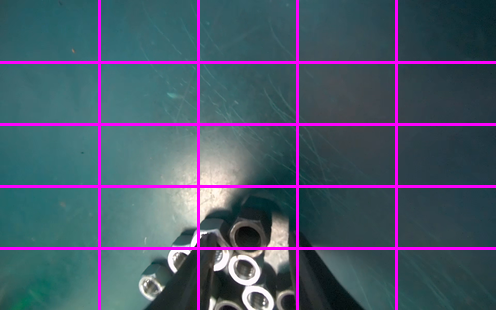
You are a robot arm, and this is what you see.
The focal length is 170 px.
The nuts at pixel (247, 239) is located 0.2 inches from the end effector's fingertips.
